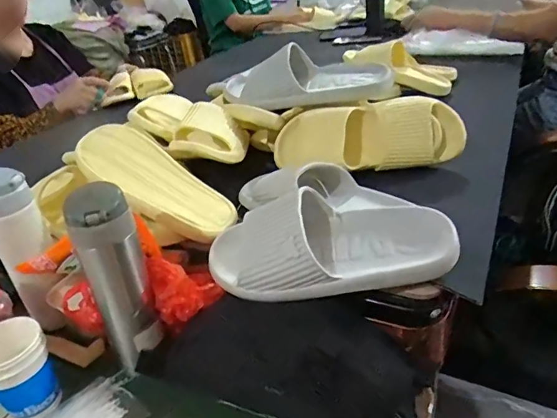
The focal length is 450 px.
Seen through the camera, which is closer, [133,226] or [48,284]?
[133,226]

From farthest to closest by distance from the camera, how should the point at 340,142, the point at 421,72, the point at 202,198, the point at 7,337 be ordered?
the point at 421,72
the point at 340,142
the point at 202,198
the point at 7,337

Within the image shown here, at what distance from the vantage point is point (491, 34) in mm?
1186

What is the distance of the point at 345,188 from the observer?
627mm

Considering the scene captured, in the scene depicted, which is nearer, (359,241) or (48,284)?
(359,241)

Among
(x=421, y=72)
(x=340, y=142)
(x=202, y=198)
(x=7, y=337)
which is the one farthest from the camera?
(x=421, y=72)

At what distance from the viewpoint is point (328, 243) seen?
505 mm

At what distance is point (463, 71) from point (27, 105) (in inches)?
51.19

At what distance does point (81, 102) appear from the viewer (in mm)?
1217

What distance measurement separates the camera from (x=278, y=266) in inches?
18.69

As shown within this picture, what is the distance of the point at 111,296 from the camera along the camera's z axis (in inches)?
19.64

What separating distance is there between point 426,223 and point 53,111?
1.112m

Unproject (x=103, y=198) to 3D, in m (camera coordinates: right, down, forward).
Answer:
(-0.181, -0.011, 0.465)

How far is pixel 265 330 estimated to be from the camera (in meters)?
0.477

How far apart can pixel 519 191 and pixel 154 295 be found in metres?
1.144

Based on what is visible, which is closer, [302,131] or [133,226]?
[133,226]

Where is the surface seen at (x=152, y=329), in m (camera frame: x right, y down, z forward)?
(-0.146, 0.139, 0.521)

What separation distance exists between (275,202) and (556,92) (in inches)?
42.78

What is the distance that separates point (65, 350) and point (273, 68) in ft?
1.756

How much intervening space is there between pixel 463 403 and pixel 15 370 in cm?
112.5

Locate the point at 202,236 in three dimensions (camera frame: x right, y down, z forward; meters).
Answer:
(-0.097, 0.034, 0.572)

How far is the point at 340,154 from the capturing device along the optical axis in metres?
0.704

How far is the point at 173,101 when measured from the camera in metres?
0.797
